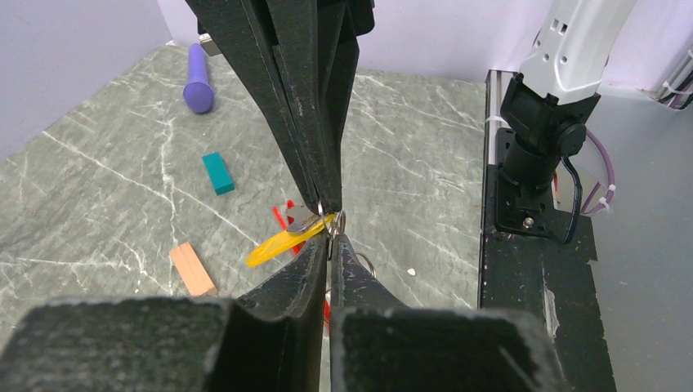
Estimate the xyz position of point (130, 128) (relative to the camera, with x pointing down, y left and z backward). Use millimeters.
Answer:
(-116, 359, -583)

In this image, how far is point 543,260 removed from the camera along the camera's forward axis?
0.40 m

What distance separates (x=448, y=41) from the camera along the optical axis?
2.161ft

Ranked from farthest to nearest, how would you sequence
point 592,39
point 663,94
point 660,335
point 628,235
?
point 663,94
point 628,235
point 660,335
point 592,39

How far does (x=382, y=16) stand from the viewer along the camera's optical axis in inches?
25.71

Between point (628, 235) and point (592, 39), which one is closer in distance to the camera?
point (592, 39)

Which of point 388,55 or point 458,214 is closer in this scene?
point 458,214

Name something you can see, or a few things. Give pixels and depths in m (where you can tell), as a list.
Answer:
- salmon block (194, 269): 0.389 m
- teal block (216, 173): 0.490 m
- keyring (336, 221)
- yellow tag (282, 244): 0.146 m

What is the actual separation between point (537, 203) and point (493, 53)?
35.4 centimetres

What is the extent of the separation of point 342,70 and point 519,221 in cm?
35.9

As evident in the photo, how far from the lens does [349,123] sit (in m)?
0.58

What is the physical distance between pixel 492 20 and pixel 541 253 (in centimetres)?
43.2

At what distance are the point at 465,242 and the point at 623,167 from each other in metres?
0.28

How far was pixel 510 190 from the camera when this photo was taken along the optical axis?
0.46m

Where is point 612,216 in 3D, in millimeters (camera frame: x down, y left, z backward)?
(23, -333, -436)

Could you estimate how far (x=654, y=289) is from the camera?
37.3cm

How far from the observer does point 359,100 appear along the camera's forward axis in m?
0.62

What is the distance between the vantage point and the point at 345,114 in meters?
0.15
